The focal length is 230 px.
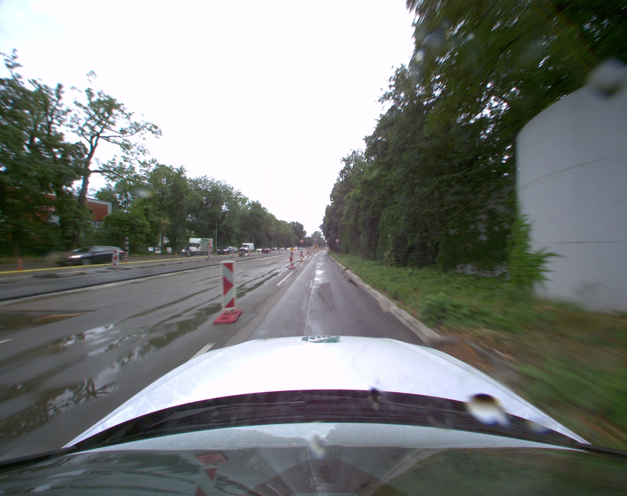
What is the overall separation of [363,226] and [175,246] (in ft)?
117

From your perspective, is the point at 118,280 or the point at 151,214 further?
the point at 151,214

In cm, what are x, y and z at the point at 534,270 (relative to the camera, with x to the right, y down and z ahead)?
(517, 56, 560)

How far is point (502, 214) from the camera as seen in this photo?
24.7 feet

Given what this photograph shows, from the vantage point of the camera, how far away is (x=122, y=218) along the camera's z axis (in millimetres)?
28687

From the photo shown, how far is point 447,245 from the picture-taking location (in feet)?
39.3

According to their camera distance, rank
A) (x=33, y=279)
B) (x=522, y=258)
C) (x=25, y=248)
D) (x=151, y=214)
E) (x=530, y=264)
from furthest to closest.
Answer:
1. (x=151, y=214)
2. (x=25, y=248)
3. (x=33, y=279)
4. (x=522, y=258)
5. (x=530, y=264)

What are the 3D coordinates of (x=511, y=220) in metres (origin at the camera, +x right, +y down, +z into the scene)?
(6.01, -0.79, 7.29)

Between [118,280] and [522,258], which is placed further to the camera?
[118,280]

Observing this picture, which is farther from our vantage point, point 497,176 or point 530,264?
point 497,176

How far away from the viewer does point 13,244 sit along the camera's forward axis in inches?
787

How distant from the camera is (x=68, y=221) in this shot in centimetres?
2381

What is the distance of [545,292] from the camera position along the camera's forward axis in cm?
533

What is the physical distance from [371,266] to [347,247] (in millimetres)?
26590

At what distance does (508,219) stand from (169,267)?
19.1m

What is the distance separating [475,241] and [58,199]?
3568 cm

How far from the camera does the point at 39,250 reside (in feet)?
68.6

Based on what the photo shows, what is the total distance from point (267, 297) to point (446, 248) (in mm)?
9554

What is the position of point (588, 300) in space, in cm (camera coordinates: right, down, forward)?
(520, 101, 452)

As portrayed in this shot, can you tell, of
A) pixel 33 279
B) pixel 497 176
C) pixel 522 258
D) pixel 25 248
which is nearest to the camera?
pixel 522 258

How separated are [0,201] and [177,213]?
22303 millimetres

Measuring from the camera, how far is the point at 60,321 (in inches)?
193

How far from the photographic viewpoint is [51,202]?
19.4 meters
